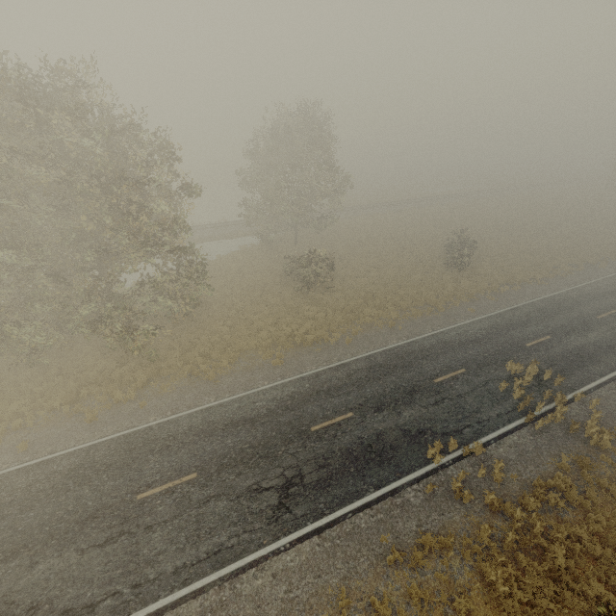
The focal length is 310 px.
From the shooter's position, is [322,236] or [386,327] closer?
[386,327]

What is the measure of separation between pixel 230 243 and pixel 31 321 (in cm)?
2476

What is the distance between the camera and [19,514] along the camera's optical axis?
37.8ft

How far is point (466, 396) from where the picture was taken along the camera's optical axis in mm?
15977

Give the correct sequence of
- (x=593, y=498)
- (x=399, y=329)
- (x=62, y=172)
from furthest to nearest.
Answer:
(x=399, y=329)
(x=62, y=172)
(x=593, y=498)

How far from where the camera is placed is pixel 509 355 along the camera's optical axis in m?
18.5

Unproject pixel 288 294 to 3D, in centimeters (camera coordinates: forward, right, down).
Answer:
(2552, -163, -116)

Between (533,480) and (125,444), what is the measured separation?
57.6ft

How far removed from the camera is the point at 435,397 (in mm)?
15945

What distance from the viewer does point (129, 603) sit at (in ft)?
30.8

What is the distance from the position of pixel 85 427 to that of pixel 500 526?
60.4 ft

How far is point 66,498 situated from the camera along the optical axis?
39.4 feet

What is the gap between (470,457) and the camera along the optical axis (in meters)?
13.4

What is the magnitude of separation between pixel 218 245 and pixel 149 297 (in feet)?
62.2

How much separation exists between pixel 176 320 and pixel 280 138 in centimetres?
1776

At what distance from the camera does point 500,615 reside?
924cm

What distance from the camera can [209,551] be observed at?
1047cm

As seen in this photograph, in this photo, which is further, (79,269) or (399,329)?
(399,329)

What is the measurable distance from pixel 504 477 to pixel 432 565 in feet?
16.0

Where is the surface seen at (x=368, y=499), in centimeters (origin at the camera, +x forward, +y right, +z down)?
(1187, 232, 736)

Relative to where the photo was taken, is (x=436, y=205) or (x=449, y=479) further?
(x=436, y=205)

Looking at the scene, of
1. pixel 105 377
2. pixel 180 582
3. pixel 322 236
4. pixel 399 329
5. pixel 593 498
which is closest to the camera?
pixel 180 582
